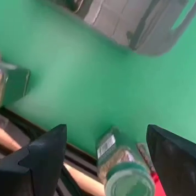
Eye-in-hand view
Going 4.4 centimetres along the direction the fingers point: short of the green-lidded jar at (123, 172) still?
No.
The green-lidded jar at (123, 172), left of the hand or right of it?
Right.
For the tool to point directly at the green-lidded jar at (123, 172), does it move up or down in the camera picture?
Down.
